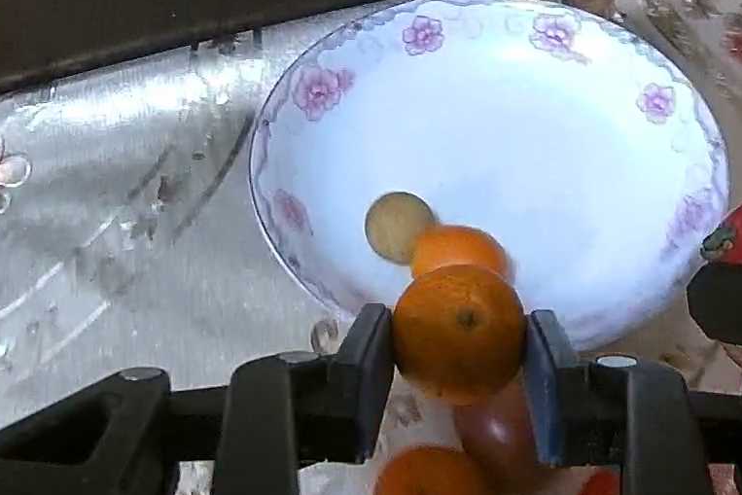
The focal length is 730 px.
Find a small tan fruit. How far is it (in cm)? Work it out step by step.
Position in the image: (397, 224)
Edges: (376, 254), (416, 195)
Apparent span = sqrt((416 - 376)^2 + (254 - 195)^2) = 71 px
Real span: about 2.6 cm
Distance = focal length * real span / apparent span = 730 * 2.6 / 71 = 26.7 cm
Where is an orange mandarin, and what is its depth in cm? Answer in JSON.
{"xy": [458, 334], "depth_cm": 14.2}
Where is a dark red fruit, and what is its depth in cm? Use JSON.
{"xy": [498, 431], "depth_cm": 20.3}
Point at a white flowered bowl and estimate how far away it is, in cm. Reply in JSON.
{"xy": [583, 123], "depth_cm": 31.6}
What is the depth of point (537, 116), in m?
0.32
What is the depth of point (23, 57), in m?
0.30
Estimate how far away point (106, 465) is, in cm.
6.8
